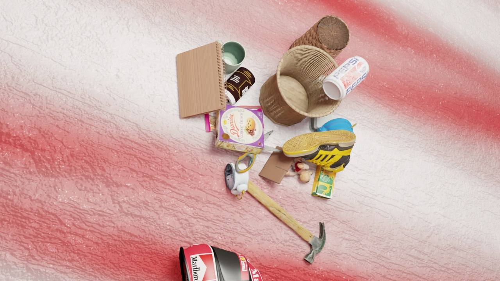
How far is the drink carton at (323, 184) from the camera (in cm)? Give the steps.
Edge pixels: (321, 166), (315, 195)
Actual size across the line of sight ≈ 10.2 cm
Apparent size = √((321 - 315)² + (195 - 166)²) = 30 px
Focal length ≈ 360 px
Depth = focal length × actual size / apparent size = 360 × 10.2 / 30 = 122.4 cm
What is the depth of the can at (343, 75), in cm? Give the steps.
Edge pixels: (326, 95), (365, 59)
Actual size across the line of sight ≈ 15.4 cm
Apparent size = √((365 - 326)² + (95 - 59)²) = 53 px
Depth = focal length × actual size / apparent size = 360 × 15.4 / 53 = 104.6 cm
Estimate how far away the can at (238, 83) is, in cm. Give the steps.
Edge pixels: (253, 74), (226, 101)
Actual size across the line of sight ≈ 12.4 cm
Apparent size = √((253 - 226)² + (101 - 74)²) = 38 px
Depth = focal length × actual size / apparent size = 360 × 12.4 / 38 = 117.5 cm
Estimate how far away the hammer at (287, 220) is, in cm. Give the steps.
Edge pixels: (248, 180), (313, 258)
Actual size across the line of sight ≈ 32.8 cm
Apparent size = √((313 - 248)² + (258 - 180)²) = 102 px
Depth = focal length × actual size / apparent size = 360 × 32.8 / 102 = 115.8 cm
